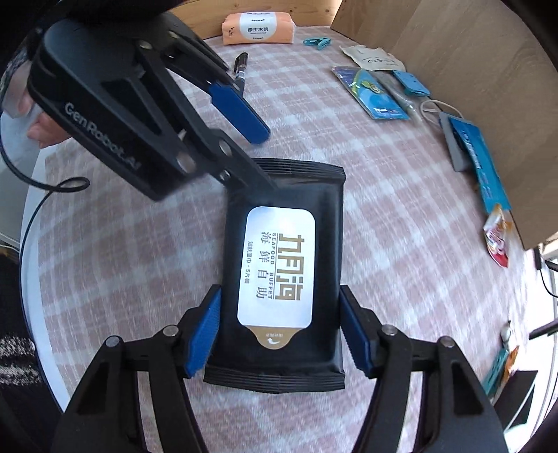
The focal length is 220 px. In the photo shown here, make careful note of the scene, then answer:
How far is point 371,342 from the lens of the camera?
0.07 metres

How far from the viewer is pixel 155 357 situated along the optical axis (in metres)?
0.06

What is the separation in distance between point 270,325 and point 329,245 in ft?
0.21

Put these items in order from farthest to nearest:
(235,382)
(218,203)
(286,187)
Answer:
(218,203), (286,187), (235,382)

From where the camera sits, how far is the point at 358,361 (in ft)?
0.24

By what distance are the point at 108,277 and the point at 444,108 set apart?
1.525 ft

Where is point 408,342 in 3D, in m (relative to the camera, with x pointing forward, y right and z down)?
(0.064, 0.050, 0.042)

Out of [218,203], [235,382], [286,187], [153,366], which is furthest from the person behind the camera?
[218,203]

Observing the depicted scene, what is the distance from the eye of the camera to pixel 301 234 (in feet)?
0.45

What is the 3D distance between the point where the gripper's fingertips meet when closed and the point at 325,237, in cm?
4.5

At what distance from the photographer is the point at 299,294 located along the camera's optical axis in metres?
0.13

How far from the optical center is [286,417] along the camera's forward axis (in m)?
0.13

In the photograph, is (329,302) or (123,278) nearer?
(329,302)

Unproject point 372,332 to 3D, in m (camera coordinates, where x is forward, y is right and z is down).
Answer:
(0.077, 0.039, 0.042)

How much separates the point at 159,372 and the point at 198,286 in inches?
4.05

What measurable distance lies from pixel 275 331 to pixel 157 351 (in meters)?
0.08

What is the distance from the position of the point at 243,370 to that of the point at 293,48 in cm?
41.7

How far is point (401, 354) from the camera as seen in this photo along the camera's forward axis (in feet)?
0.19

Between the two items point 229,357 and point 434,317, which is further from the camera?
point 434,317

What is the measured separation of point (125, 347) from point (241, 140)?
0.19 m

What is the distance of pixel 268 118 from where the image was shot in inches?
7.86

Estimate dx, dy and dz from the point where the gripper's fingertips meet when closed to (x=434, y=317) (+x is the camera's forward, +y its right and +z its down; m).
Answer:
(0.024, 0.146, 0.044)

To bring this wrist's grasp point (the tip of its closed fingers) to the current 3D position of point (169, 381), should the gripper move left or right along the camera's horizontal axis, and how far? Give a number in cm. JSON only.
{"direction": "left", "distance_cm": 3.6}

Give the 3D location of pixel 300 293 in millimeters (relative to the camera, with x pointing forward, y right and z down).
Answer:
(129, 13, 38)

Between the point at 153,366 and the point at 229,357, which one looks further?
the point at 229,357

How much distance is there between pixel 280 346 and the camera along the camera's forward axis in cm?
12.1

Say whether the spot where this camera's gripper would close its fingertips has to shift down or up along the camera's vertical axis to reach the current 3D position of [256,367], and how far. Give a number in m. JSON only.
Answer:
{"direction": "down", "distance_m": 0.047}
